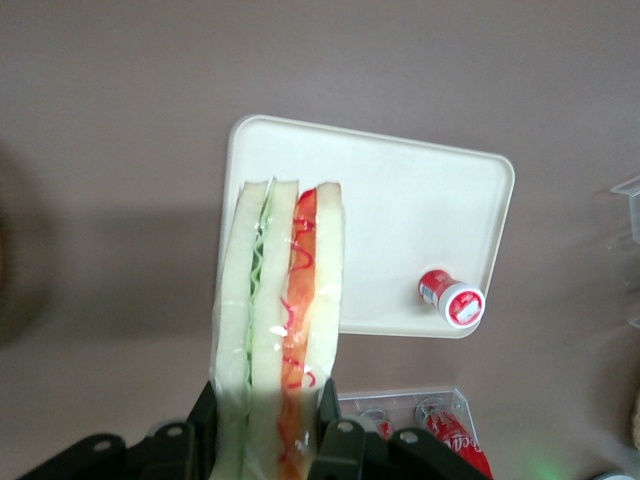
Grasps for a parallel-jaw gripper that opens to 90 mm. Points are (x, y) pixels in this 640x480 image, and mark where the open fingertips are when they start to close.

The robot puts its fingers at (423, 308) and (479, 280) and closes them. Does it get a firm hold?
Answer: Yes

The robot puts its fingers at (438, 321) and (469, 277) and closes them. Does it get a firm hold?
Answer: Yes

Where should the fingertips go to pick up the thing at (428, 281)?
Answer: [[434, 321], [471, 275]]

